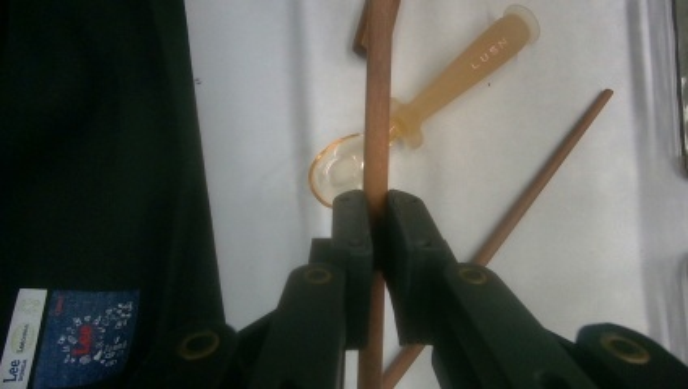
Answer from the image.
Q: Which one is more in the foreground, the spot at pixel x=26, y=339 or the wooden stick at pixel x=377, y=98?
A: I'd say the wooden stick at pixel x=377, y=98.
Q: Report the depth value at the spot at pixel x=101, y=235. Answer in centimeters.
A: It's 19.0 cm away.
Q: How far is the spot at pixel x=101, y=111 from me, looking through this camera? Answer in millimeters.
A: Roughly 188 mm.
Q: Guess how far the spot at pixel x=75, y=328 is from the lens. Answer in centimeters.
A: Maybe 18.6 cm.
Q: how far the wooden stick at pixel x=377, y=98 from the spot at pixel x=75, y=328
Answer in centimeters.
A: ~20.4 cm
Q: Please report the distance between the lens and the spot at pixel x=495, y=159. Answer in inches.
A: Its depth is about 7.0 in.
